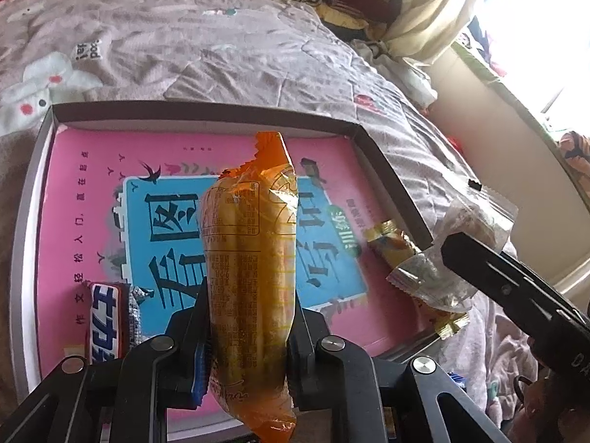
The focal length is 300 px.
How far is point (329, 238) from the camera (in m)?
0.228
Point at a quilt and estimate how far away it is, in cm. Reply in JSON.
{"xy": [209, 38], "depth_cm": 42.1}
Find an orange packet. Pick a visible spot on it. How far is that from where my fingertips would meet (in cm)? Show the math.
Where the fingertips would meet: pixel (250, 287), depth ≈ 13.1 cm
Orange packet: pixel (250, 265), depth ≈ 8.3 cm
Ahead = object depth − fingertip depth = 8.3 − 13.1 = -4.8 cm
Right of the fingertips ≈ 0.0 cm
Down from the fingertips ≈ -1.9 cm
Straight-line distance = √(ahead² + right² + down²) = √((-4.8)² + 0.0² + (-1.9)²) = 5.2 cm
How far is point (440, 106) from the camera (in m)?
1.432
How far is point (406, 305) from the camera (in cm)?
21.1
